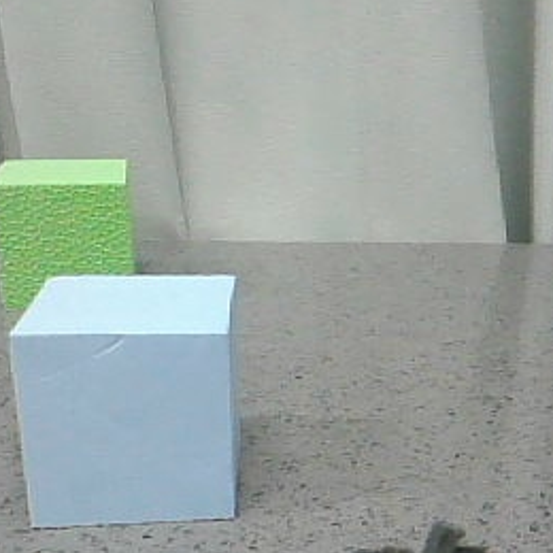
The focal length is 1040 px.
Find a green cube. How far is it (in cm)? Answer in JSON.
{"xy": [62, 211], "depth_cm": 48.5}
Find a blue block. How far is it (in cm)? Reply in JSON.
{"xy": [124, 360], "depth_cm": 29.6}
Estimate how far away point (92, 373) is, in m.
0.296
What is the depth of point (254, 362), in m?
0.444
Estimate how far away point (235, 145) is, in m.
0.614
